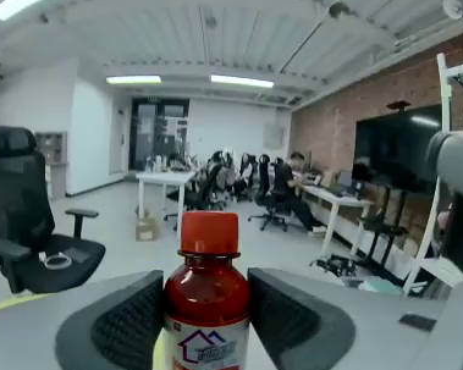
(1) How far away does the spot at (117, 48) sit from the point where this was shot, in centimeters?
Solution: Roughly 236.4 cm.
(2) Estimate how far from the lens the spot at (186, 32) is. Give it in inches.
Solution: Roughly 85.2 in.
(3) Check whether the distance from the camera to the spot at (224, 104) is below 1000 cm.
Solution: Yes.
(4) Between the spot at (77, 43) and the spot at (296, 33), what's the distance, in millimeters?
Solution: Roughly 3344 mm.
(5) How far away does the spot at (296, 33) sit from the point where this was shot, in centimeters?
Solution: Roughly 208.1 cm.
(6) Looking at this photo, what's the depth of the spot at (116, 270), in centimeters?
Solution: Roughly 139.6 cm.
